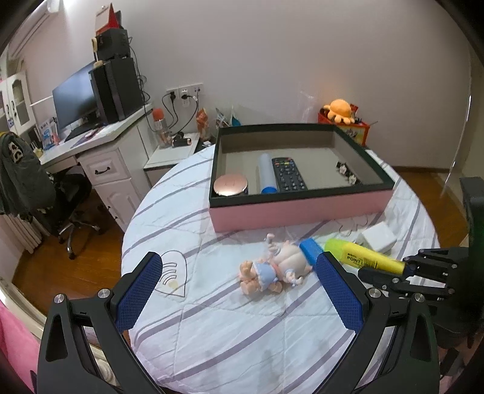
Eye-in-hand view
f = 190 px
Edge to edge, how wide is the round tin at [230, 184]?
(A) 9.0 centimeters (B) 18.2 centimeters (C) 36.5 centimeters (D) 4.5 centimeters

D

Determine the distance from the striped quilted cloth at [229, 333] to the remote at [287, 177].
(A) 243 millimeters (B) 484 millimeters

A

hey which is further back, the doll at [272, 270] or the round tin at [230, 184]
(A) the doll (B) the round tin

B

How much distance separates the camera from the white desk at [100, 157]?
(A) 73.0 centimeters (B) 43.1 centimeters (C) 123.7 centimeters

A

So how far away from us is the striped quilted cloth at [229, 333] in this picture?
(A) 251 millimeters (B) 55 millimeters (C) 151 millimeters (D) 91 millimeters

C

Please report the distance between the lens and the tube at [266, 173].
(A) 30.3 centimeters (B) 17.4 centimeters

A

